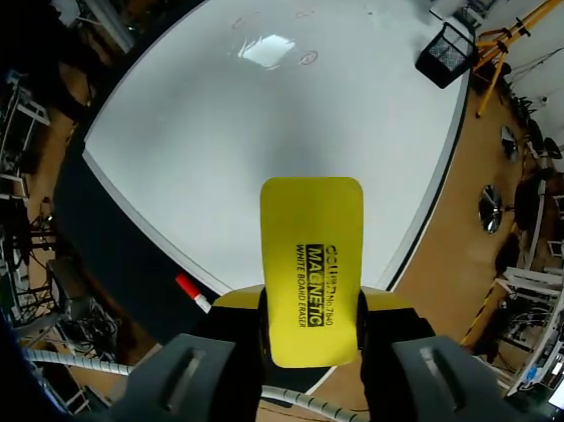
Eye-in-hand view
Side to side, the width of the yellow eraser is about 4.5 cm.
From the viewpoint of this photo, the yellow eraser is 9.5 cm away.
